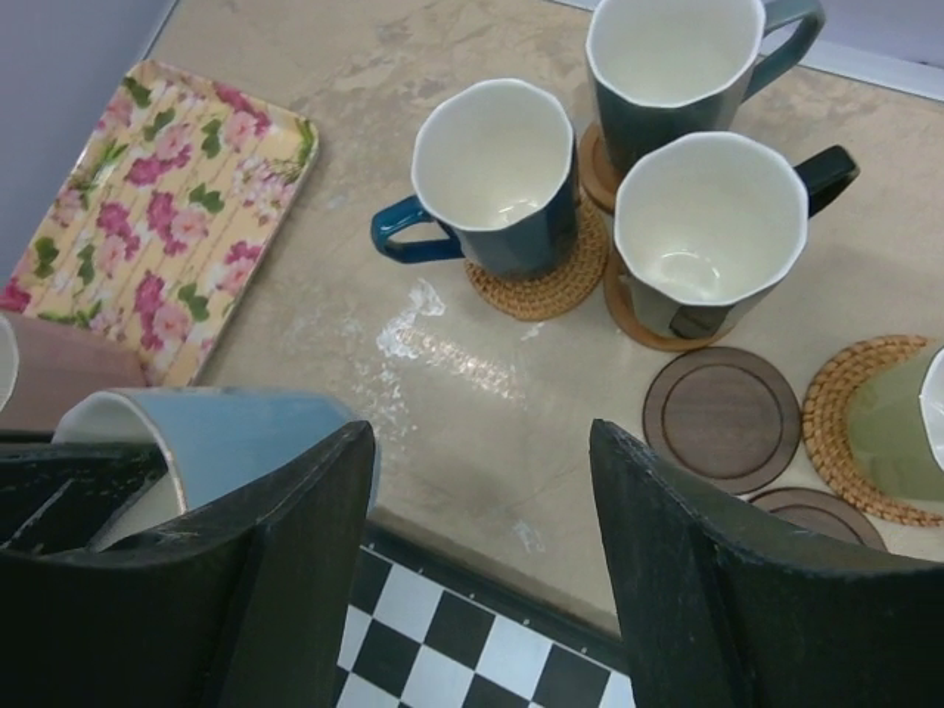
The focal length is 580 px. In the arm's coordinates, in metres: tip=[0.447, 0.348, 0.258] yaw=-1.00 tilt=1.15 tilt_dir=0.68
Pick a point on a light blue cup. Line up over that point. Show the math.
Light blue cup: at (221, 438)
Spot straight below the gripper: (570, 482)
Error right in the image ≈ -0.095 m
Error up in the image ≈ 0.004 m
Image right, in the arm's axes = (cos(yaw), sin(yaw)) = (cos(-1.00), sin(-1.00)) = (0.540, -0.841)
Image up, in the arm's axes = (-sin(yaw), cos(yaw)) = (0.841, 0.540)
Move = error right * image right + error up * image up = -0.095 * (0.540, -0.841) + 0.004 * (0.841, 0.540) = (-0.048, 0.082) m
Target = tip + move = (0.447, 0.348) + (-0.048, 0.082) = (0.399, 0.430) m
Distance to move = sqrt((-0.048)^2 + 0.082^2) = 0.095 m
Lined up before moving (within 0.02 m)? 0.095 >= 0.02, so no
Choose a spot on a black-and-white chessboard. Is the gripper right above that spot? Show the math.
Black-and-white chessboard: at (437, 637)
Spot straight below the gripper: (570, 482)
Error right in the image ≈ -0.081 m
Error up in the image ≈ -0.092 m
Image right, in the arm's axes = (cos(yaw), sin(yaw)) = (cos(-1.00), sin(-1.00)) = (0.540, -0.841)
Image up, in the arm's axes = (-sin(yaw), cos(yaw)) = (0.841, 0.540)
Move = error right * image right + error up * image up = -0.081 * (0.540, -0.841) + (-0.092) * (0.841, 0.540) = (-0.121, 0.018) m
Target = tip + move = (0.447, 0.348) + (-0.121, 0.018) = (0.326, 0.366) m
Distance to move = sqrt((-0.121)^2 + 0.018^2) = 0.122 m
Lined up (within 0.02 m)? 0.122 >= 0.02, so no
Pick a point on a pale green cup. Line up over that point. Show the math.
Pale green cup: at (896, 412)
Spot straight below the gripper: (570, 482)
Error right in the image ≈ 0.150 m
Error up in the image ≈ 0.023 m
Image right, in the arm's axes = (cos(yaw), sin(yaw)) = (cos(-1.00), sin(-1.00)) = (0.540, -0.841)
Image up, in the arm's axes = (-sin(yaw), cos(yaw)) = (0.841, 0.540)
Move = error right * image right + error up * image up = 0.150 * (0.540, -0.841) + 0.023 * (0.841, 0.540) = (0.100, -0.114) m
Target = tip + move = (0.447, 0.348) + (0.100, -0.114) = (0.547, 0.234) m
Distance to move = sqrt(0.100^2 + (-0.114)^2) = 0.152 m
Lined up before moving (within 0.02 m)? 0.152 >= 0.02, so no
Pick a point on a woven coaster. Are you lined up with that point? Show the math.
Woven coaster: at (863, 360)
Spot straight below the gripper: (570, 482)
Error right in the image ≈ 0.175 m
Error up in the image ≈ 0.067 m
Image right, in the arm's axes = (cos(yaw), sin(yaw)) = (cos(-1.00), sin(-1.00)) = (0.540, -0.841)
Image up, in the arm's axes = (-sin(yaw), cos(yaw)) = (0.841, 0.540)
Move = error right * image right + error up * image up = 0.175 * (0.540, -0.841) + 0.067 * (0.841, 0.540) = (0.151, -0.111) m
Target = tip + move = (0.447, 0.348) + (0.151, -0.111) = (0.598, 0.237) m
Distance to move = sqrt(0.151^2 + (-0.111)^2) = 0.187 m
Lined up (within 0.02 m)? 0.187 >= 0.02, so no
